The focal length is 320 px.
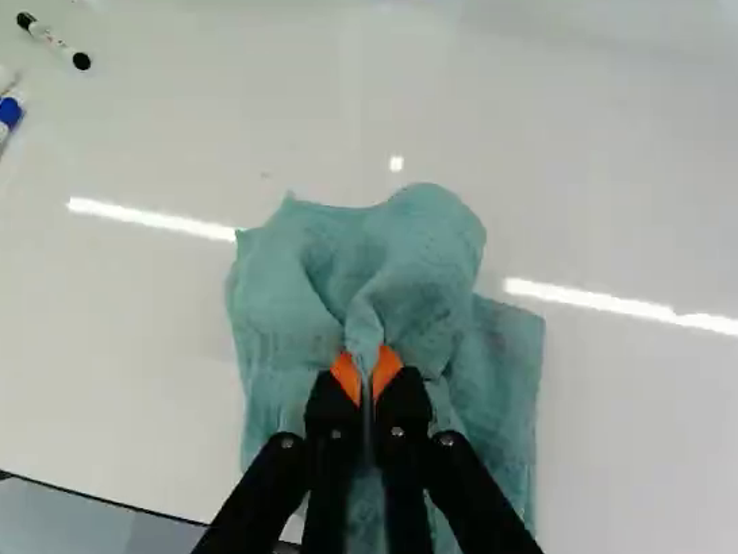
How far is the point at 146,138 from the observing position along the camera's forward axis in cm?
29.3

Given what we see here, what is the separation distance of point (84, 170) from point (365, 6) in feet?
1.047

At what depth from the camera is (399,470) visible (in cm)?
10.3

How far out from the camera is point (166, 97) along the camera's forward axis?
31.2 cm

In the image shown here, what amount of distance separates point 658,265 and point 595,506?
17.7 centimetres

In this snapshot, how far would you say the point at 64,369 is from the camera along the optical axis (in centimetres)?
21.4

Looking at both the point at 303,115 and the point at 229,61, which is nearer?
the point at 303,115

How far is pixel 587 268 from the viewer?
242 mm

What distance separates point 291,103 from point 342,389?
282mm

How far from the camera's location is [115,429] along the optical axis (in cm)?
19.9

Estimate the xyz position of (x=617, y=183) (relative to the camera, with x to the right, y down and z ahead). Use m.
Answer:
(0.202, -0.076, 0.271)

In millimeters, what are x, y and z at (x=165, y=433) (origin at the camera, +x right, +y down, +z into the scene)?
(-132, 101, 198)

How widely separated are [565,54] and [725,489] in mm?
376

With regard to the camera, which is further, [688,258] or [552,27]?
[552,27]

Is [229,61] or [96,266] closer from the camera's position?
[96,266]

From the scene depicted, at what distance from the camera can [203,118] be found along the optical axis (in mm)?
301

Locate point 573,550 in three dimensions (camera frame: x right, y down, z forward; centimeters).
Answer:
(11.9, 15.8, 17.2)

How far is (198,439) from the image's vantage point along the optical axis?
19.7 centimetres

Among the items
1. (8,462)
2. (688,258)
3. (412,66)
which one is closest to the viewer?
(8,462)

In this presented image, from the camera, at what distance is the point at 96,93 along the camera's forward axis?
0.315 metres

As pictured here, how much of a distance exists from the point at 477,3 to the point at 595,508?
460 millimetres

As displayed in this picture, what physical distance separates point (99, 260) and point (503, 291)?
30.8 cm

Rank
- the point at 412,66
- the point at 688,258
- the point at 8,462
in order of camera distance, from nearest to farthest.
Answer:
1. the point at 8,462
2. the point at 688,258
3. the point at 412,66
